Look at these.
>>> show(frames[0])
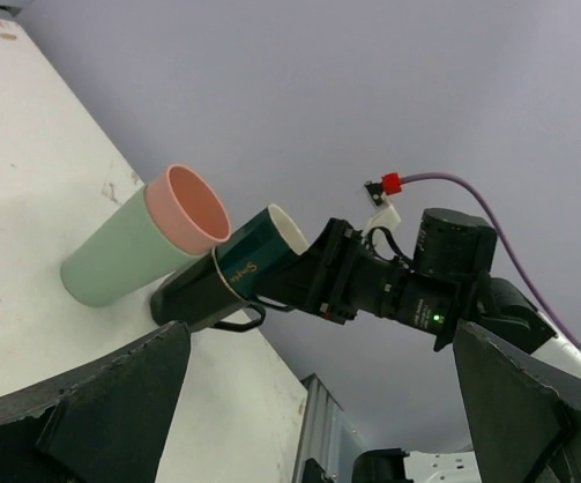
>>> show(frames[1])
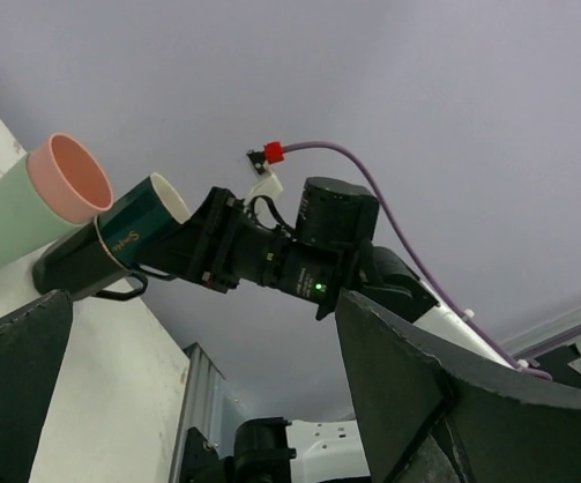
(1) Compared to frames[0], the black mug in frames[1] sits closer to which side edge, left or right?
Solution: Left.
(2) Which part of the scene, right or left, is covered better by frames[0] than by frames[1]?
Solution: Left.
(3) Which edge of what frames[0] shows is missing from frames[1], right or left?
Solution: Left.
